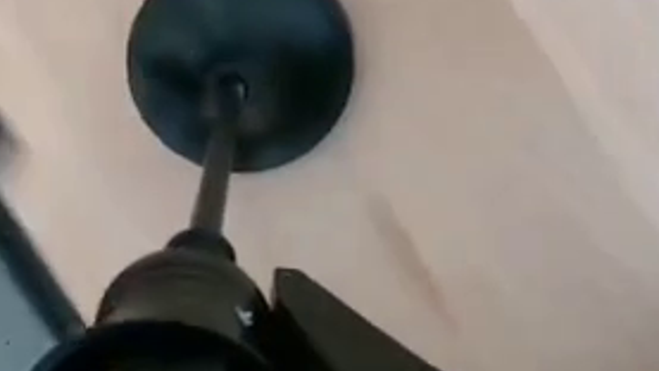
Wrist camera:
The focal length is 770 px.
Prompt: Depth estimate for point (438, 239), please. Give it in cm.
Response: About 26.3 cm.

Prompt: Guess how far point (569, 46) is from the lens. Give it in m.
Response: About 0.236 m.

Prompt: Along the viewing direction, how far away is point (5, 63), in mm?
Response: About 273 mm.

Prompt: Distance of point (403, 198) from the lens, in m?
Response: About 0.261 m.

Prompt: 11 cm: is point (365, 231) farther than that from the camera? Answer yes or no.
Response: Yes.

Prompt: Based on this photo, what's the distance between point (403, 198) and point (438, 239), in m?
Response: About 0.017 m.

